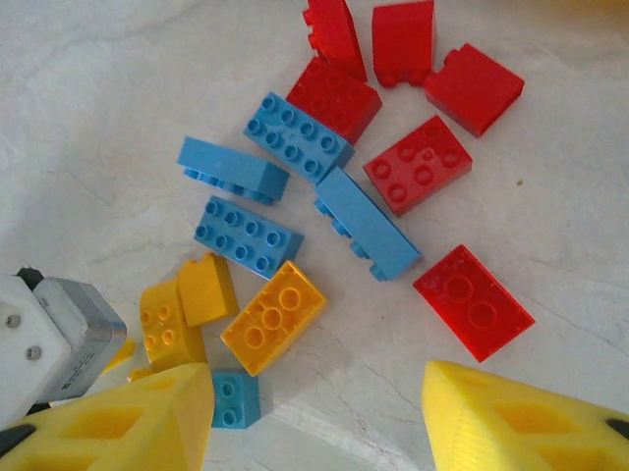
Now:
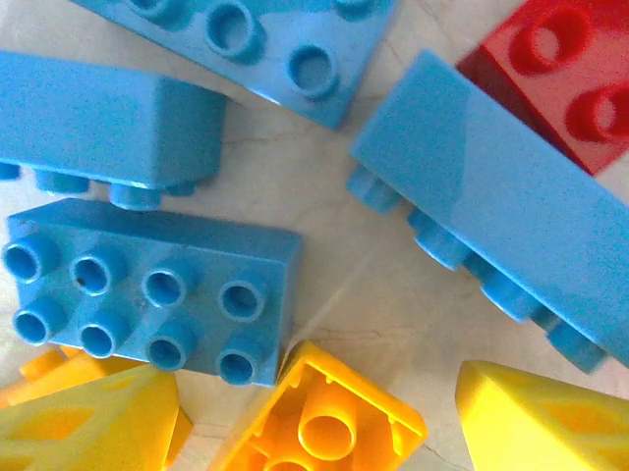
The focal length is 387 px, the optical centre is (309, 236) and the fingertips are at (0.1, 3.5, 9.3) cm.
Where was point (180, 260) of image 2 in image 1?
[258, 221]
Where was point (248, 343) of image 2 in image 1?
[269, 255]
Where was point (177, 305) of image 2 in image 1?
[251, 235]
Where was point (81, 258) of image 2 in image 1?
[229, 211]
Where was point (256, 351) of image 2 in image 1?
[270, 259]
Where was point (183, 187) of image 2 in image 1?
[267, 199]
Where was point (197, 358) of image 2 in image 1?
[250, 256]
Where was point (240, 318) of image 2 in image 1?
[270, 245]
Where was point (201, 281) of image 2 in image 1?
[263, 229]
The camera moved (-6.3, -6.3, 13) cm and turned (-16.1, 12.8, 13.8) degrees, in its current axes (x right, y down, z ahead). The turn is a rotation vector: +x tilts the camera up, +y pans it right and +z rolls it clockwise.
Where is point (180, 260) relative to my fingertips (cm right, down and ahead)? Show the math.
Same point in image 1: (258, 221)
Lens distortion: small
Corrected for the turn = (258, 221) rotated by (16.1, -12.8, -13.8) degrees = (145, 130)
Shift in y = 130 - 260 = -130 px
Pixels from centre = 130 - 236 = -106 px
Depth = (focal length × move down - pixels from centre × move ahead) / shift = (387 × (-6.3) - (-106) × 13) / (-130) = (-2438.1 - (-1378)) / (-130) = -1060.1 / (-130) = 8.2 cm
Right of the camera = (x - centre x) × depth / focal length = (180 - 309) × 8.2 / 387 = -2.7 cm
Down from the camera = (y - centre y) × depth / focal length = (260 - 236) × 8.2 / 387 = 0.5 cm
From the fingertips = (right, down, depth) - fingertips = (-2.7, 0.5, 8.2) - (0.1, 3.5, 9.3) = (-2.8, -3.0, -1.1) cm
Would the fingertips close on that exact spot? no
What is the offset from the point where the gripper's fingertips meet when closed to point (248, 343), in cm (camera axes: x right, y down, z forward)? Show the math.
Same point in image 1: (269, 255)
Lens distortion: small
Corrected for the turn = (269, 255) rotated by (16.1, -12.8, -13.8) degrees = (169, 164)
Shift in y = 164 - 343 = -179 px
Pixels from centre = 164 - 236 = -72 px
Depth = (focal length × move down - pixels from centre × move ahead) / shift = (387 × (-6.3) - (-72) × 13) / (-179) = (-2438.1 - (-936)) / (-179) = -1502.1 / (-179) = 8.4 cm
Right of the camera = (x - centre x) × depth / focal length = (248 - 309) × 8.4 / 387 = -1.3 cm
Down from the camera = (y - centre y) × depth / focal length = (343 - 236) × 8.4 / 387 = 2.3 cm
From the fingertips = (right, down, depth) - fingertips = (-1.3, 2.3, 8.4) - (0.1, 3.5, 9.3) = (-1.4, -1.2, -0.9) cm
Would the fingertips close on that exact spot? maybe
